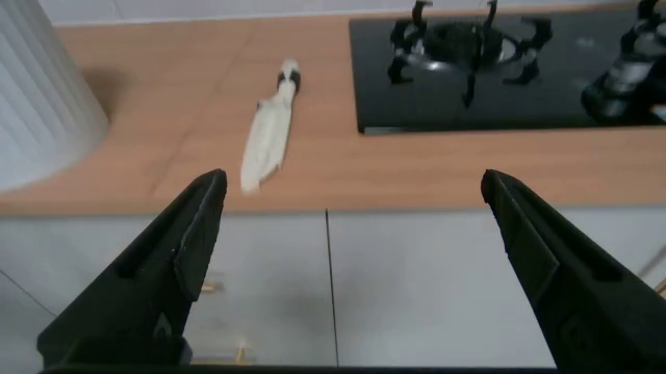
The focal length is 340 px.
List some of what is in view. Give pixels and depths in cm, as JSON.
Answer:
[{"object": "knife", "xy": [269, 124], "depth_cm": 36.1}]

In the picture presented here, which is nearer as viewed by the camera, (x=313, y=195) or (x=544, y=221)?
(x=544, y=221)

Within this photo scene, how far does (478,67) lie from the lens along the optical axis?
48.0 cm

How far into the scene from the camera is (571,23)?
631mm

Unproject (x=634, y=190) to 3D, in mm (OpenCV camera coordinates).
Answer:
(275, 5, 309)

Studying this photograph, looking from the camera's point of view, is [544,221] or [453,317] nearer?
[544,221]

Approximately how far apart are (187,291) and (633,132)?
0.462m

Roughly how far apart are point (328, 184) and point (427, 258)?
0.157 meters

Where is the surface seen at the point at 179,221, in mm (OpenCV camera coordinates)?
(-44, 10, 97)

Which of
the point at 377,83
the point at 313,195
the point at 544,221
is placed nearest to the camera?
the point at 544,221

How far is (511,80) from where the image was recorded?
454mm

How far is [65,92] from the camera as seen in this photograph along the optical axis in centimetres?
33.3

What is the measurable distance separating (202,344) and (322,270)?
31.3 centimetres

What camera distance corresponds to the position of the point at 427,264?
0.392m

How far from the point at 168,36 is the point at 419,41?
0.447 meters

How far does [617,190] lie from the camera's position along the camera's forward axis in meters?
0.310

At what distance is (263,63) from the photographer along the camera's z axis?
0.520 meters

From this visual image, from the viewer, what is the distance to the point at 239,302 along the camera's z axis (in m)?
0.467
